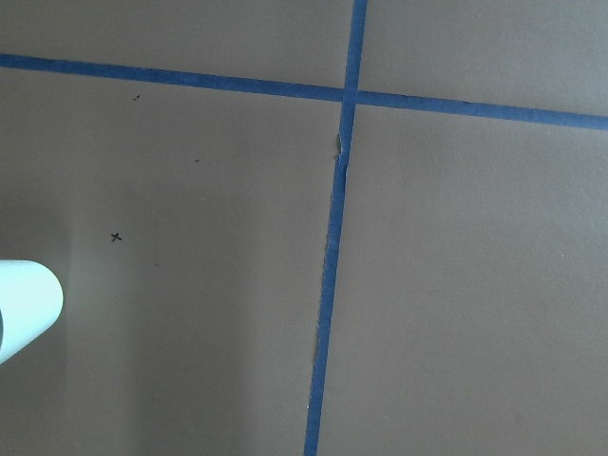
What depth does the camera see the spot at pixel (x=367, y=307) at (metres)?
about 0.340 metres
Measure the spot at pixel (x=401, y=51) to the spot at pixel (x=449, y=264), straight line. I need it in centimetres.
about 16.6 centimetres
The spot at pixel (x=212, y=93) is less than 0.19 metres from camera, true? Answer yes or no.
no
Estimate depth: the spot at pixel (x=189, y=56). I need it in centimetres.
about 32.9 centimetres
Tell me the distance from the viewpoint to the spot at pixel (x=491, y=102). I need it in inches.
about 13.1 inches
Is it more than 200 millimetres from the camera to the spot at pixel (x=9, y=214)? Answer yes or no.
yes
